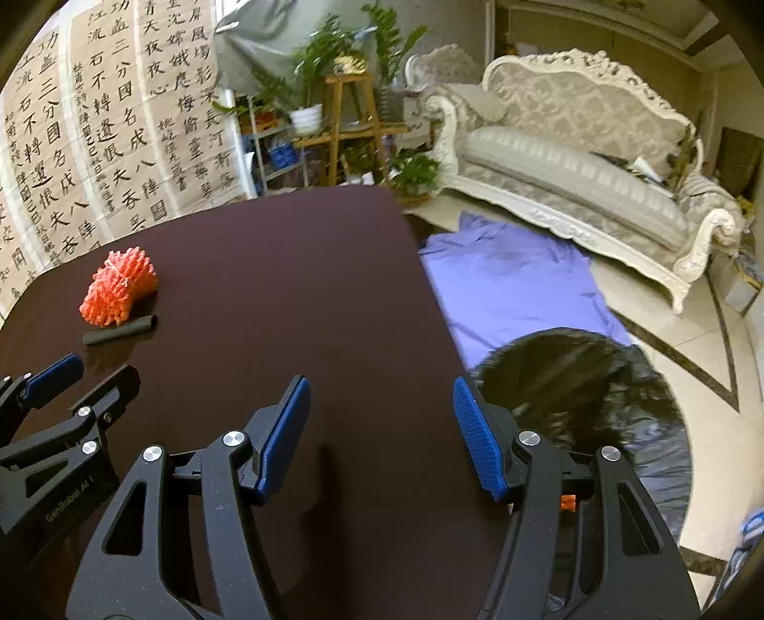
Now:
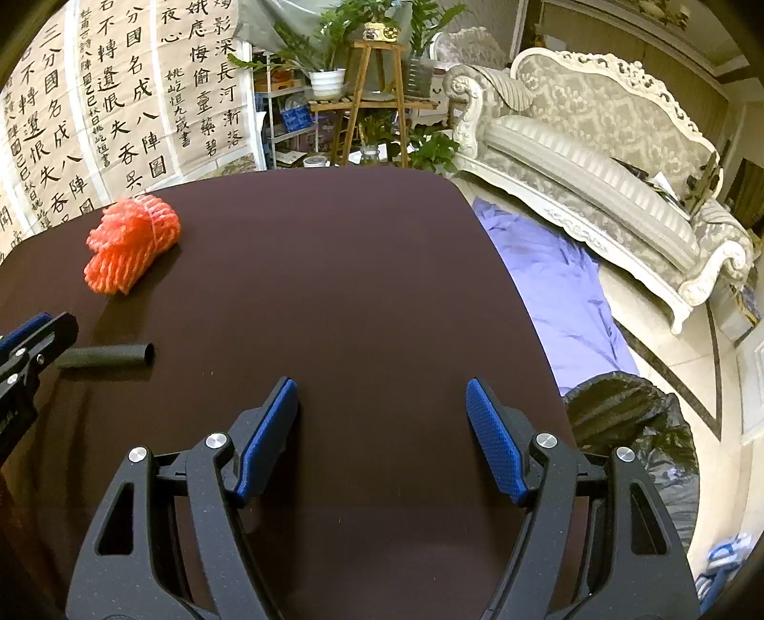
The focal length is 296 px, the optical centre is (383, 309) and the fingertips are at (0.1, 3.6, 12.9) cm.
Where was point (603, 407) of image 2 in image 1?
[559, 367]
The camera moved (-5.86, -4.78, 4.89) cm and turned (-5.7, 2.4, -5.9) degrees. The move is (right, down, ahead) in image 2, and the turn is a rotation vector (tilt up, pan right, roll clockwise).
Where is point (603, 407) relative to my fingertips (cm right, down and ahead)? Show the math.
Same point in image 1: (559, 367)
Lens distortion: too large to triangulate
Depth ~ 22.6 cm
Right of the camera ~ 22.4 cm
Down from the camera ~ 10.0 cm
From the fingertips = (right, down, depth) - fingertips = (22.4, 10.0, 22.6) - (0.1, 3.6, 12.9) = (22.3, 6.4, 9.7) cm
Would the fingertips close on that exact spot? no
